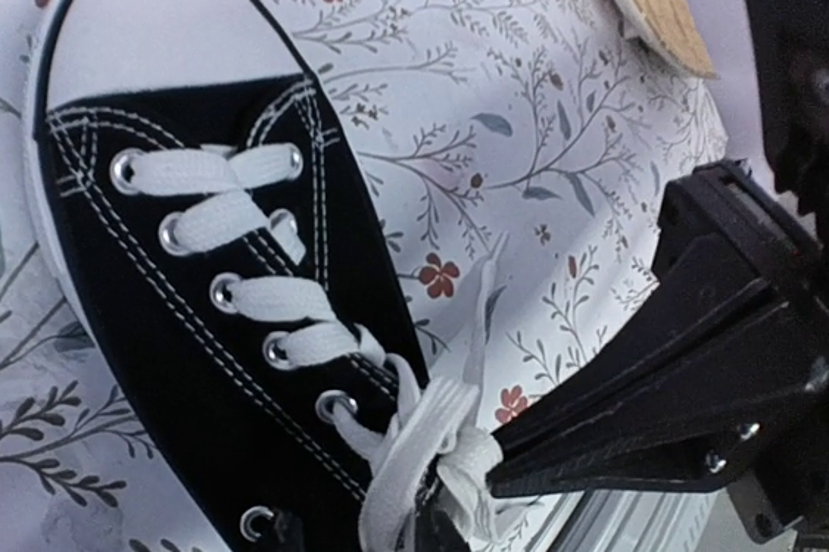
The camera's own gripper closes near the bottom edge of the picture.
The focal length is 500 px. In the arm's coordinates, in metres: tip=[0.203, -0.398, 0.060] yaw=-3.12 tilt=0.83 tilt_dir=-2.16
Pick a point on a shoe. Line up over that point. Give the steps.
Shoe: at (211, 240)
Spot straight below the gripper: (361, 531)
Error right in the image ≈ -0.030 m
Error up in the image ≈ 0.060 m
Image right, in the arm's axes = (cos(yaw), sin(yaw)) = (cos(-3.12), sin(-3.12)) = (-1.000, -0.022)
Image up, in the arm's axes = (-sin(yaw), cos(yaw)) = (0.022, -1.000)
Move = error right × image right + error up × image up = -0.030 × (-1.000, -0.022) + 0.060 × (0.022, -1.000) = (0.031, -0.059) m
Target = tip + move = (0.203, -0.398) + (0.031, -0.059) = (0.234, -0.457) m
Distance to move = √(0.031² + (-0.059)²) = 0.067 m
Lined up to begin with (within 0.02 m)? 0.067 ≥ 0.02, so no
